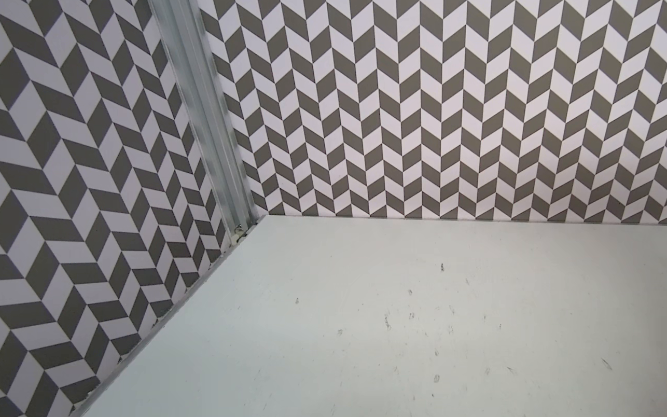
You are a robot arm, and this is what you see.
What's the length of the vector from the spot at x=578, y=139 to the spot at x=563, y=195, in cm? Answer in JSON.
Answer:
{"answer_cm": 6.9}
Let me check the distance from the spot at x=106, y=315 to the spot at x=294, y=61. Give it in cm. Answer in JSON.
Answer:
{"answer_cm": 31.9}
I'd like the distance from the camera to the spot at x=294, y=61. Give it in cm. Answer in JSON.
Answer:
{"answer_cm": 46.4}
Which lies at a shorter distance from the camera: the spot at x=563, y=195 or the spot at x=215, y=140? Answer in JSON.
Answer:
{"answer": "spot at x=563, y=195"}
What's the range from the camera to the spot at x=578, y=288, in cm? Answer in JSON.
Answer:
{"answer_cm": 28.7}
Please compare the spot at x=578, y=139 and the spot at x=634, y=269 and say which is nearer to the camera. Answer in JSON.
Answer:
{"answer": "spot at x=634, y=269"}
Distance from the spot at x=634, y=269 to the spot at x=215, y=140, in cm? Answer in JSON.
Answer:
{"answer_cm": 50.3}
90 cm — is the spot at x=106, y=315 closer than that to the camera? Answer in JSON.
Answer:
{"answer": true}
